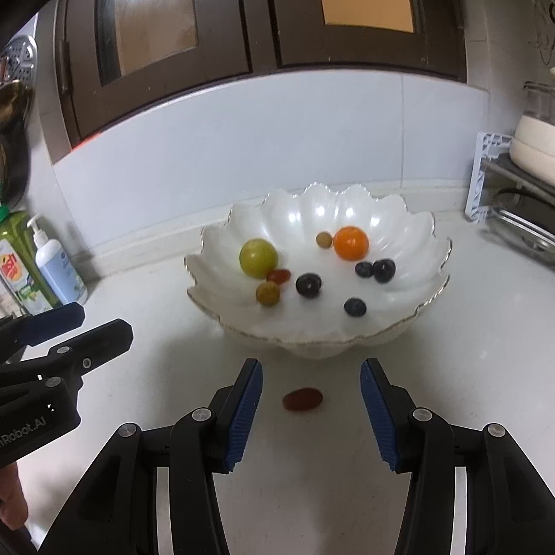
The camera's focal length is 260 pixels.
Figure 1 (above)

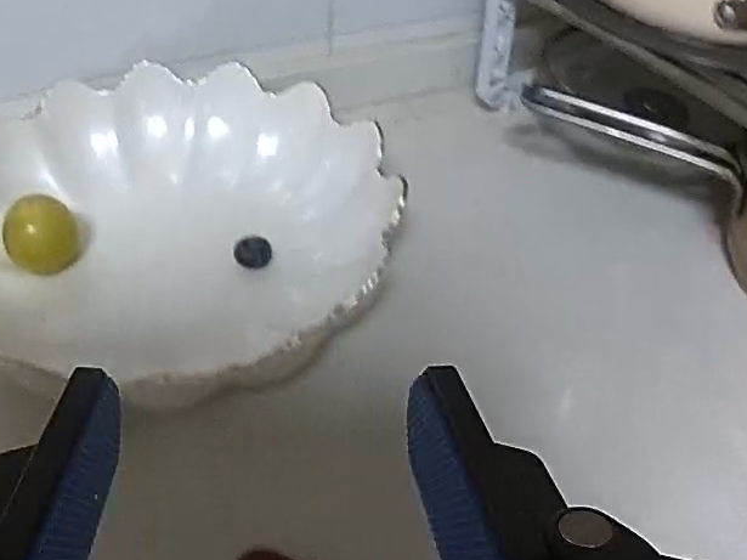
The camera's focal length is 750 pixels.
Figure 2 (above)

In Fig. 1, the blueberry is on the right.
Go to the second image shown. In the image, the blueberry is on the left.
